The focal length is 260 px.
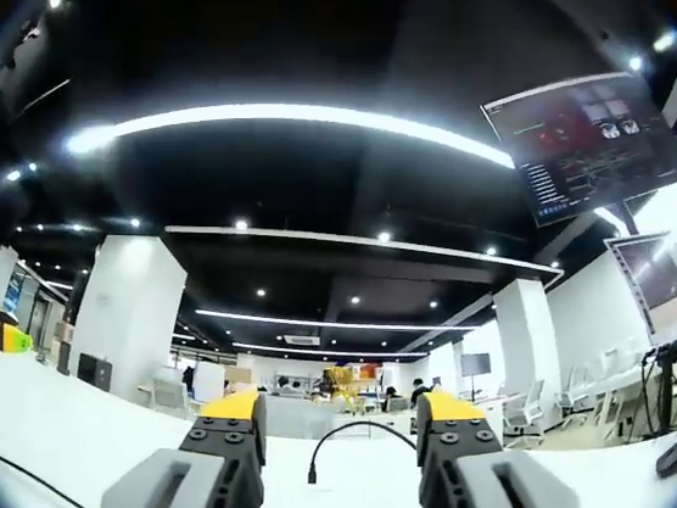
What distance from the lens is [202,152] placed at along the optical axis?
230.9 centimetres

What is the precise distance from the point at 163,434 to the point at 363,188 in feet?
8.84

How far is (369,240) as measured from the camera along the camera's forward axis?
3.07m

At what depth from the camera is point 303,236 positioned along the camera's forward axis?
304.0 cm

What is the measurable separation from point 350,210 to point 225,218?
163.2 centimetres

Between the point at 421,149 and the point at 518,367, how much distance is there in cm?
351.8

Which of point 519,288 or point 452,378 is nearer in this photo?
point 519,288

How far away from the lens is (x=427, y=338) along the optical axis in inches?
213.60

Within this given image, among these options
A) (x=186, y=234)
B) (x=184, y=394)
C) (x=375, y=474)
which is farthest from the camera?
(x=186, y=234)

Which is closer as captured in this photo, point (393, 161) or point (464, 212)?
point (393, 161)

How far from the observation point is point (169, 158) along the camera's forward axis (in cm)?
229.8

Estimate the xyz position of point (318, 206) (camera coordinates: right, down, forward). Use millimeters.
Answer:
(-237, -564, 3005)

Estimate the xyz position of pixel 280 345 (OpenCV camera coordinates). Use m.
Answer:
(-1.258, 1.966, 5.215)

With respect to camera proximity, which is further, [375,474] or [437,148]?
[437,148]

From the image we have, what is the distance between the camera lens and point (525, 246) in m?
3.33

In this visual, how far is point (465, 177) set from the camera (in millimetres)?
2469

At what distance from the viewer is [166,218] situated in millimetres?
3028

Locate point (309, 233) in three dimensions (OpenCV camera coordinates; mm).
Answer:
(-339, -247, 3036)

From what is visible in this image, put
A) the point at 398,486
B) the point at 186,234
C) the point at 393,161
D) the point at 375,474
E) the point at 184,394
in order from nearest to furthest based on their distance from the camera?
the point at 398,486 → the point at 375,474 → the point at 184,394 → the point at 393,161 → the point at 186,234

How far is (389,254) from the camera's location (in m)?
3.56

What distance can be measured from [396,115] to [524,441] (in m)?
3.88

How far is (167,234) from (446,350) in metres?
6.13

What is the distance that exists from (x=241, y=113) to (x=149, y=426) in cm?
180.0
